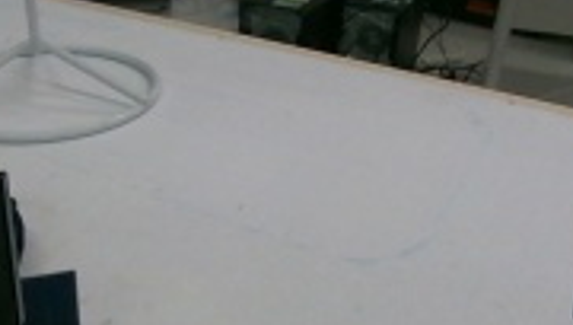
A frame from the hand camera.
Find the distance between the surface at (x=510, y=323) and the camera. Give it in metres.
0.241

I'm wondering how far the surface at (x=173, y=202) is from the surface at (x=342, y=125). Give it in metres.
0.118

Can you estimate how far the surface at (x=342, y=62) is from the surface at (x=100, y=266)? Give it in metres.
0.259

Say the depth of the surface at (x=358, y=294). Give it in metres.
0.247

Camera-to-surface at (x=342, y=125) range? Give it in metres.
0.375

What's the additional depth of the surface at (x=342, y=62) compared with the surface at (x=100, y=266)? Give it in metres.
0.213

How far is the surface at (x=510, y=323) away from the surface at (x=297, y=262)? Give it in metres.
0.077

Tell me how far into the scene the surface at (x=297, y=262) sits, measured from the camera. Give it in metres.
0.262

